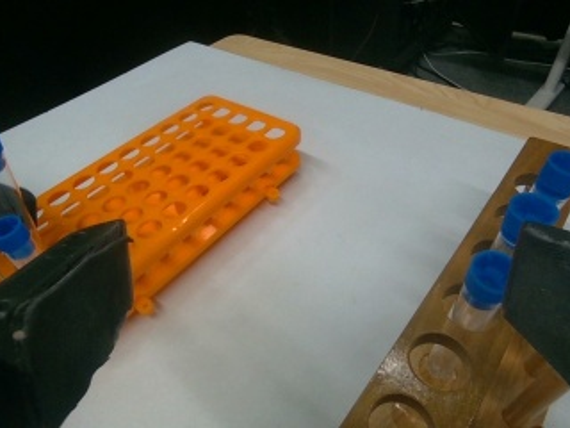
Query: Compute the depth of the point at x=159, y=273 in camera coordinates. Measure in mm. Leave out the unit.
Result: 271
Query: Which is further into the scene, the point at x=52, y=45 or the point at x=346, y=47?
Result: point at x=346, y=47
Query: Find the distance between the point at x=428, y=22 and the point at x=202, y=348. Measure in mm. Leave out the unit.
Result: 1924
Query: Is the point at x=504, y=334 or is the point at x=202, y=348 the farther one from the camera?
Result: point at x=202, y=348
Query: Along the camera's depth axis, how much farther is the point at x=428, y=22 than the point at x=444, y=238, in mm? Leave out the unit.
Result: 1466
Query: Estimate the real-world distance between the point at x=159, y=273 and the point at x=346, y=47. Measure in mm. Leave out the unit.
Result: 1500
